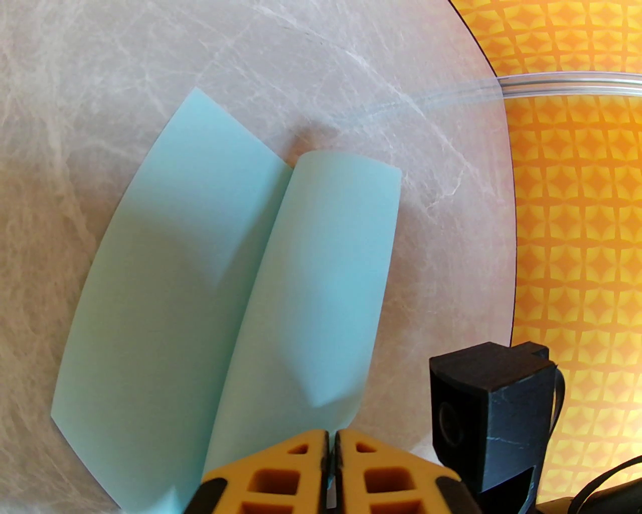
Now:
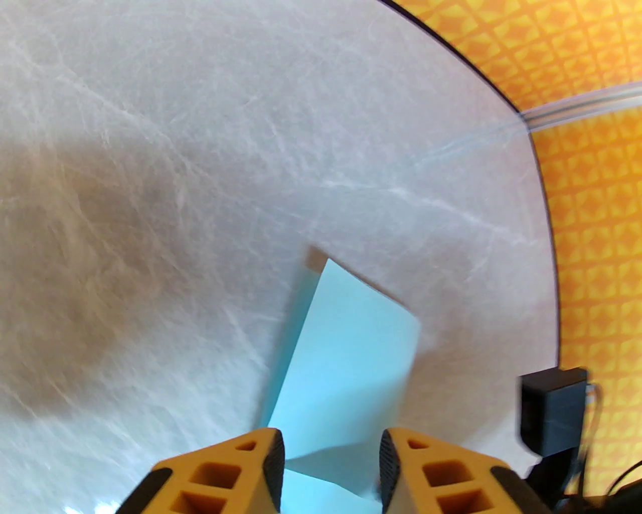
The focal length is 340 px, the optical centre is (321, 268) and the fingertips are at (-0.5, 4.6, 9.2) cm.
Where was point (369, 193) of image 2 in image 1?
[318, 42]
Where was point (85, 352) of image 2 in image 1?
out of view
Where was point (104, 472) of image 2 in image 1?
out of view
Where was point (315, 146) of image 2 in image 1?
out of view
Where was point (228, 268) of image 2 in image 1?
[75, 63]
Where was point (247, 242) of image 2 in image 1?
[117, 35]
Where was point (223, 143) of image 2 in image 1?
out of view
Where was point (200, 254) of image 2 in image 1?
[45, 40]
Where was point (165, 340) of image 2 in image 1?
out of view
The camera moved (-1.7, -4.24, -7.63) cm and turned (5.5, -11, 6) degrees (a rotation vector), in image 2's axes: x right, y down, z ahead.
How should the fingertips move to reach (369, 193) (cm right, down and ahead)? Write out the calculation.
Match in image 1: (318, 42)
Lens distortion: too large to triangulate
Estimated depth ≈ 21.1 cm
Right of the camera ≈ 3.1 cm
Down from the camera ≈ -4.8 cm
Offset = (right, down, depth) - fingertips = (3.1, -4.8, 21.1) - (-0.5, 4.6, 9.2) = (3.6, -9.4, 11.9) cm
Between the fingers? no
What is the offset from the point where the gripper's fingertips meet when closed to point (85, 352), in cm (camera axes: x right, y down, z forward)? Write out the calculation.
Match in image 1: out of view, so can't triangulate
Estimated depth ≈ 10.5 cm
Right of the camera ≈ -9.4 cm
Down from the camera ≈ 3.3 cm
Offset = (right, down, depth) - fingertips = (-9.4, 3.3, 10.5) - (-0.5, 4.6, 9.2) = (-8.9, -1.3, 1.3) cm
Between the fingers? no
